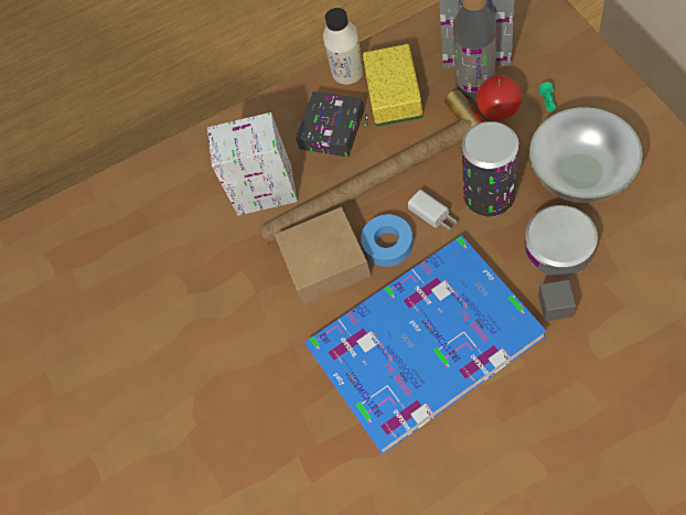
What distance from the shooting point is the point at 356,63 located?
45.24 inches

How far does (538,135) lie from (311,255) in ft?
1.079

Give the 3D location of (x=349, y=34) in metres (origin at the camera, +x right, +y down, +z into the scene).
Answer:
(0.008, -0.301, 1.103)

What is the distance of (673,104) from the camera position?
55.17 inches

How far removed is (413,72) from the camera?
111.9 cm

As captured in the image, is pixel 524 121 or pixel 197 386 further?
pixel 524 121

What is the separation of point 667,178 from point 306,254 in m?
0.469

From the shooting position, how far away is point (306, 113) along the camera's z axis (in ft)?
3.709

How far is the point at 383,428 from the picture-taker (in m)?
0.922

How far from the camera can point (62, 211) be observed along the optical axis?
115.1cm

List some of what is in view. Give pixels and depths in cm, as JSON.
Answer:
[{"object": "bolt", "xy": [547, 95], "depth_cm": 110.0}, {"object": "box", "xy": [322, 256], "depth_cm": 100.4}, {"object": "hammer", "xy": [382, 170], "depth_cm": 107.2}]

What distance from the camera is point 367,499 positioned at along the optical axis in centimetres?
90.9

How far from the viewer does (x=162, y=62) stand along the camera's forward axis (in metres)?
2.480

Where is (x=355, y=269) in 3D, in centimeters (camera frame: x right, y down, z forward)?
(1.6, 1.5, 100.1)

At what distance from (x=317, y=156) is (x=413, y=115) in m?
0.144

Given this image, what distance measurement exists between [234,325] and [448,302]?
26.9cm
